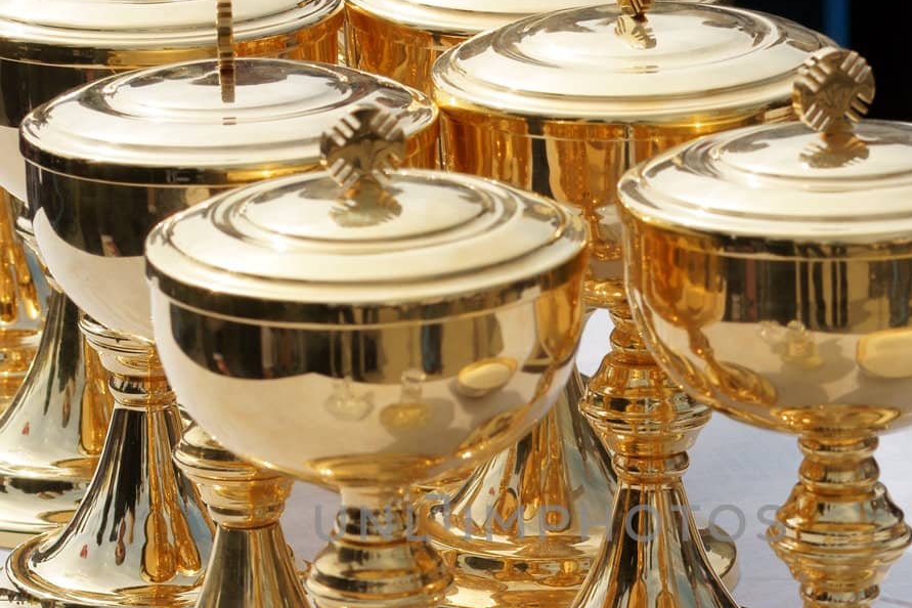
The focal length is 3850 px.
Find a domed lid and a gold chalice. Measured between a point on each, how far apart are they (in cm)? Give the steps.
Domed lid: pixel (360, 236), depth ≈ 107.3 cm
Gold chalice: pixel (829, 362), depth ≈ 110.2 cm
Gap in the image plane ≈ 13.7 cm
Depth gap = 110.2 - 107.3 = 2.9 cm
Straight-line distance = √(gap in the image plane² + depth gap²) = √(13.7² + 2.9²) = 14.0 cm
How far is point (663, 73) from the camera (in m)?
1.21
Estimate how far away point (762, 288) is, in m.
1.09
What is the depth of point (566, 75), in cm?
121.4
